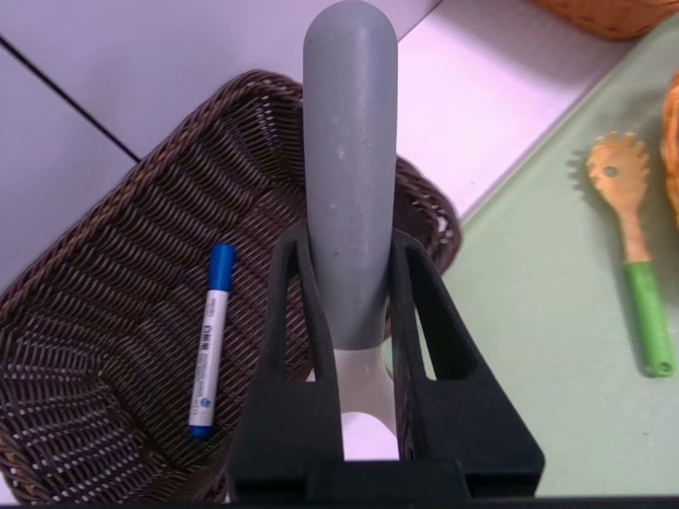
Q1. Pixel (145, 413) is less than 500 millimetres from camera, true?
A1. Yes

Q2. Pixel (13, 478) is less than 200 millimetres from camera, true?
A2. No

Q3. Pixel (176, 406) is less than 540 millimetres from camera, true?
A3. Yes

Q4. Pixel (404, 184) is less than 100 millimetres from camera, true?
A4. No

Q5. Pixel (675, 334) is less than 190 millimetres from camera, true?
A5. No

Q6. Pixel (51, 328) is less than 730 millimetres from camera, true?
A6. Yes

